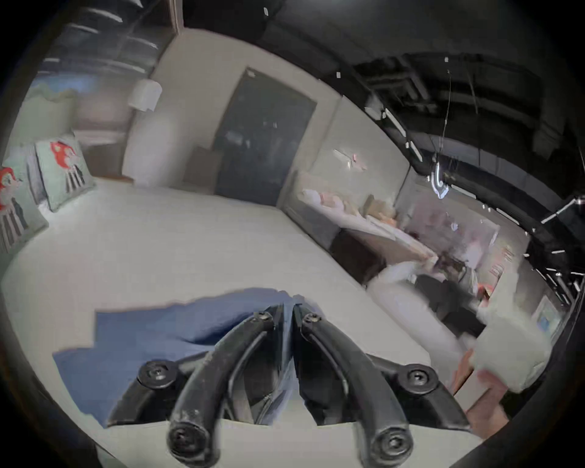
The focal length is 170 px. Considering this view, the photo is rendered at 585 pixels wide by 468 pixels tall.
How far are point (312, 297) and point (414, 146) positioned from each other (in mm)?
4491

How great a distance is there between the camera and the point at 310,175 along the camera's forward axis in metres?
3.105

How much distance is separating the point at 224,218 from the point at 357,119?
3718mm

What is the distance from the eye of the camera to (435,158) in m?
2.520

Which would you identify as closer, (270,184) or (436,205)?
(270,184)

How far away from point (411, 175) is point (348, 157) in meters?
3.267

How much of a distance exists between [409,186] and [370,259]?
523.6cm

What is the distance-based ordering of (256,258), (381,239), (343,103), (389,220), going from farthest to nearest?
(389,220) > (343,103) > (381,239) > (256,258)

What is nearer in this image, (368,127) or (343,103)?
(343,103)

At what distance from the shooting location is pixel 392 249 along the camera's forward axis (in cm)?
191.1

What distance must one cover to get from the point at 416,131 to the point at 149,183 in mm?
5238

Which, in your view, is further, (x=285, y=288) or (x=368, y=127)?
(x=368, y=127)

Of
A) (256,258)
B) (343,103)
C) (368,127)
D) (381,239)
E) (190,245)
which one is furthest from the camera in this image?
(368,127)

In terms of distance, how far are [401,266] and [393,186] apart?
3.775 m

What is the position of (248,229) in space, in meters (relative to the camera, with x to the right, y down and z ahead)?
(-0.236, -0.024, 0.895)

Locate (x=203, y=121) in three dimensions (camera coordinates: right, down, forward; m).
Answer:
(-1.327, -1.668, 1.992)

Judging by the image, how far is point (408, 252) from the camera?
232.0cm

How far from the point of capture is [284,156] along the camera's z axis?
2891mm

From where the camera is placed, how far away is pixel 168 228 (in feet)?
1.930

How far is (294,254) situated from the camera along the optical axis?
0.830 meters

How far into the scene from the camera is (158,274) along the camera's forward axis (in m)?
0.379

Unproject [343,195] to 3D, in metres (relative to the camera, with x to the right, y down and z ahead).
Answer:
(1.144, -0.865, 3.732)

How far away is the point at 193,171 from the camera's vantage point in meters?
1.573
